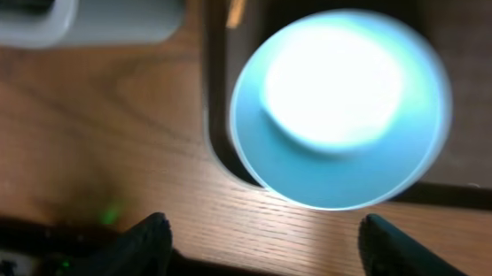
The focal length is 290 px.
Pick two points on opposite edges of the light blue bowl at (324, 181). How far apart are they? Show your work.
True size ≈ 11.8 cm
Edge pixels: (340, 10), (340, 210)
Apparent size = 210 - 10 = 200 px
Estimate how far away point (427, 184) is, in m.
0.220
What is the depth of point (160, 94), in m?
0.222
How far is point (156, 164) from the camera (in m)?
0.246
